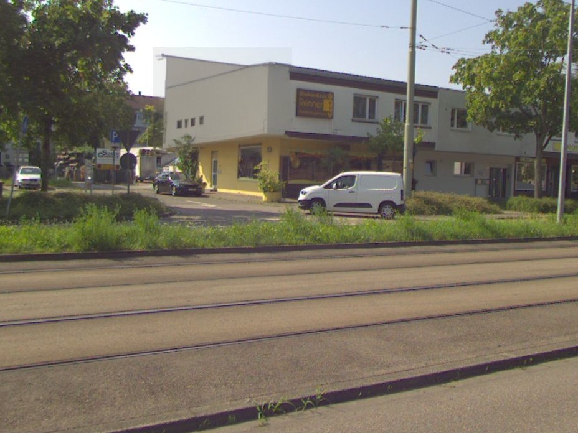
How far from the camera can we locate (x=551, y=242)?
15105 millimetres

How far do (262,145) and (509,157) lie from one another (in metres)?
20.0

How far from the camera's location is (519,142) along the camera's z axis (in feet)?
141

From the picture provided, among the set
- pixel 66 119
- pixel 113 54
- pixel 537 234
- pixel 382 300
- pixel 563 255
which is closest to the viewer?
pixel 382 300

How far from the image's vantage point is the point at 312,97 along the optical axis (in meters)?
33.3

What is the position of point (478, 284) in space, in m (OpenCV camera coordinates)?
(2.73, 0.94, 8.98)

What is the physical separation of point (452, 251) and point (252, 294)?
250 inches

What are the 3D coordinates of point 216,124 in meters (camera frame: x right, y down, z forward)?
(-4.44, -5.40, 37.19)

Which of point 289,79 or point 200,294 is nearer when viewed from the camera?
point 200,294

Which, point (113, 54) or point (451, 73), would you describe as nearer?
point (113, 54)

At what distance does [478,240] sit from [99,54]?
1359cm

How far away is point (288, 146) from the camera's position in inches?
1392

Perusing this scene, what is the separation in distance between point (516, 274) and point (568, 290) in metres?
1.17

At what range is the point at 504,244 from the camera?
14558mm

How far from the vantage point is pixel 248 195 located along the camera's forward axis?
32332mm

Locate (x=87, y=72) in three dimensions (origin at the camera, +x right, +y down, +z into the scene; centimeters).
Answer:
(-753, -516, 2249)

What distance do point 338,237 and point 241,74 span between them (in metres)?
23.6

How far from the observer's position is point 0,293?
6.70 metres

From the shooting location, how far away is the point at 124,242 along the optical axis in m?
10.5

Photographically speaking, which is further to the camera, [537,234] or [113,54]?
[113,54]

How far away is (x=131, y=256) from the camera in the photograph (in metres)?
9.90

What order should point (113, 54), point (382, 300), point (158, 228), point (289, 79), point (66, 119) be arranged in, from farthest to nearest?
point (289, 79) → point (66, 119) → point (113, 54) → point (158, 228) → point (382, 300)

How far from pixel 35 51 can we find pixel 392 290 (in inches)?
646
